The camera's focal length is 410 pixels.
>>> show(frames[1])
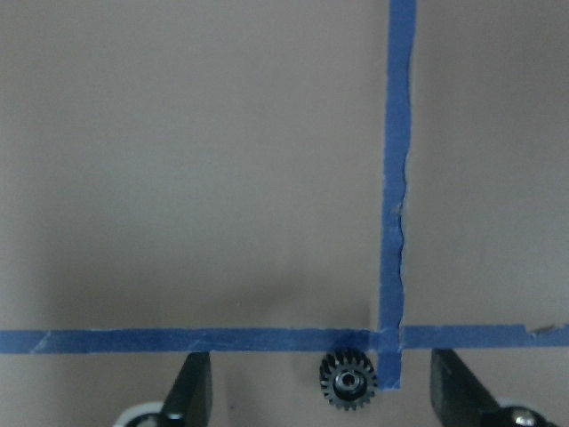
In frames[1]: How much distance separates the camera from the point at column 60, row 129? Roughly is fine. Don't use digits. Fifteen centimetres.
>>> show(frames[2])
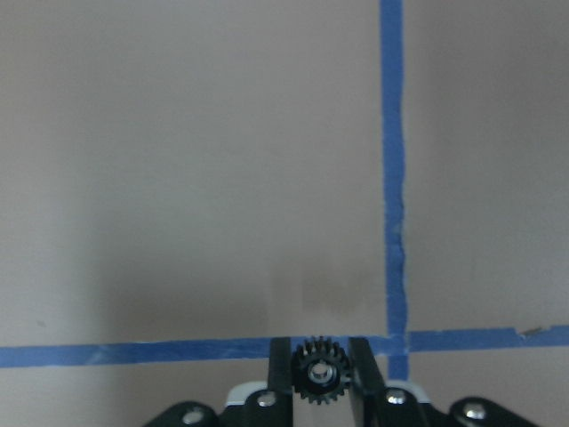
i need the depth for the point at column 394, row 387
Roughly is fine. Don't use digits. Twelve centimetres.
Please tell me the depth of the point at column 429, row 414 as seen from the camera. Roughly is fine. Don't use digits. Ten centimetres.
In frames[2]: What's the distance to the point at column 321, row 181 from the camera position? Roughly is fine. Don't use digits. Eighteen centimetres.
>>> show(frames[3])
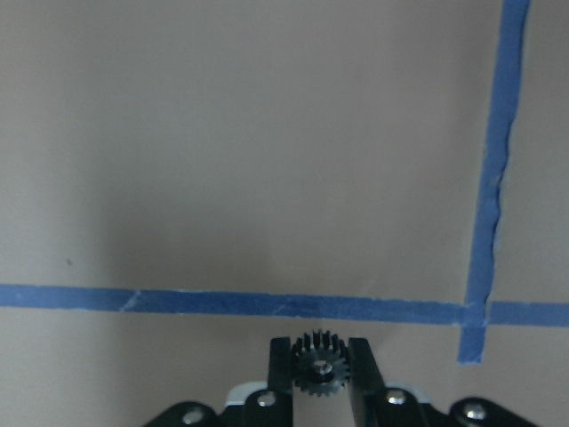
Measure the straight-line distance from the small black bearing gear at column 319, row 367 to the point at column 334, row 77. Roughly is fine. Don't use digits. Ten centimetres.
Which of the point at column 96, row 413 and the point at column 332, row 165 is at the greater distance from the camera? The point at column 96, row 413.
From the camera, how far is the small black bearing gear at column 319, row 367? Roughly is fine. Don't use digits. Fourteen centimetres.
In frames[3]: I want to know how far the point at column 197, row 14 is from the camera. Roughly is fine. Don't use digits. Fifteen centimetres.
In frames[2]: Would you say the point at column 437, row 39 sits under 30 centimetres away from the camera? Yes.
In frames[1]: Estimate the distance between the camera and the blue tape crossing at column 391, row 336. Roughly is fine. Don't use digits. Seventeen centimetres.
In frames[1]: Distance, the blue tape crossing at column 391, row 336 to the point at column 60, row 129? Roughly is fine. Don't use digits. Fifteen centimetres.
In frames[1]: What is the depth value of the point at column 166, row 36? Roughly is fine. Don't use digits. Fifteen centimetres.
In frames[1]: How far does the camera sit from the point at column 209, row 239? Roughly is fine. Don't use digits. Sixteen centimetres.
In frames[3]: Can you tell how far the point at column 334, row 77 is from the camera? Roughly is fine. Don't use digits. Fifteen centimetres.
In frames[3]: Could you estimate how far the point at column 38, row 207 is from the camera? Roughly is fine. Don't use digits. Sixteen centimetres.
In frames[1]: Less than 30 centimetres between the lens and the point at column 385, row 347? Yes.
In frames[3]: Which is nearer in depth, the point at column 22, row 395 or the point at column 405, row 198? The point at column 405, row 198.
